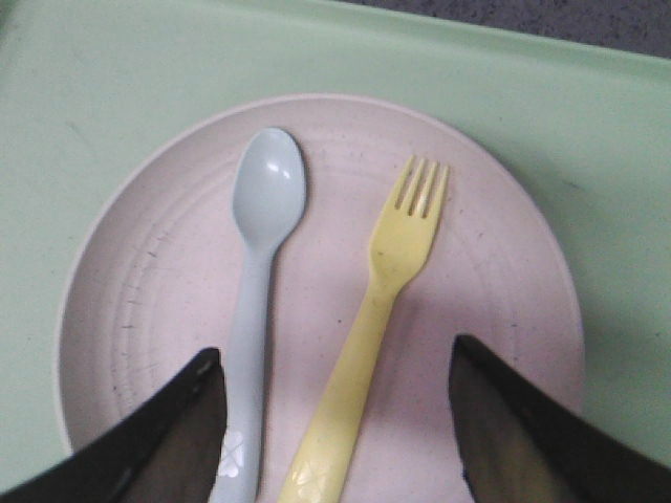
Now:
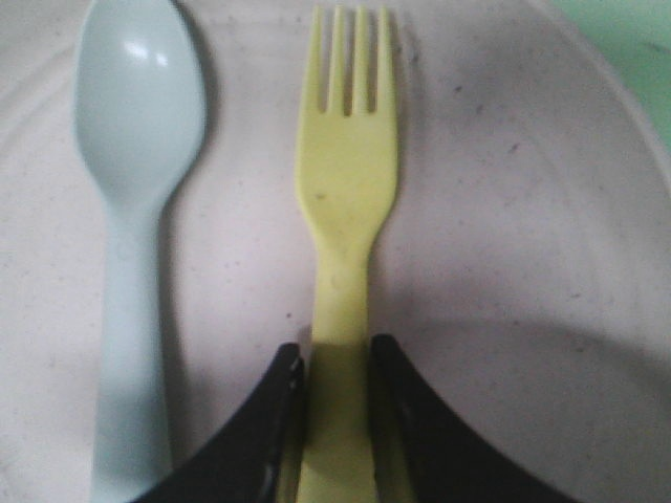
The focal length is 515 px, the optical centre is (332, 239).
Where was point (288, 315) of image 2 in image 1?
[339, 321]
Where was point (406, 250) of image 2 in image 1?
[412, 289]
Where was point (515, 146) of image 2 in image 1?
[481, 234]
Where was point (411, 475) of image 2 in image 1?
on the gripper
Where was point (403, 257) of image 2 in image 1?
[410, 292]
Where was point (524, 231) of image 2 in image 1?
[484, 284]
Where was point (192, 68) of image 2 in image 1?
[299, 176]
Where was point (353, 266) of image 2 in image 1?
[381, 292]
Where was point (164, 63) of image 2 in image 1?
[287, 176]
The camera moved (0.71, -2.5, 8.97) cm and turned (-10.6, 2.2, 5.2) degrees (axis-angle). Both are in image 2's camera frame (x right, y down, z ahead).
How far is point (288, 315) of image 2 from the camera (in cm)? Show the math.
Same point in image 1: (339, 321)
Lens distortion: small
Corrected for the turn = (339, 321) rotated by (10.6, -2.2, -5.2) degrees = (322, 225)
Parallax in y = 225 - 315 = -90 px
Pixels from centre = 225 - 239 = -14 px
Depth = (focal length × move down - pixels from centre × move ahead) / parallax = (515 × (-2.5) - (-14) × 8.97) / (-90) = (-1287.5 - (-125.58)) / (-90) = -1161.92 / (-90) = 12.9 cm
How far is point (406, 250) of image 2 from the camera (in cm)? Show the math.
Same point in image 1: (412, 289)
Lens distortion: small
Corrected for the turn = (412, 289) rotated by (10.6, -2.2, -5.2) degrees = (392, 187)
Parallax in y = 187 - 250 = -63 px
Pixels from centre = 187 - 239 = -52 px
Depth = (focal length × move down - pixels from centre × move ahead) / parallax = (515 × (-2.5) - (-52) × 8.97) / (-63) = (-1287.5 - (-466.44)) / (-63) = -821.06 / (-63) = 13.0 cm
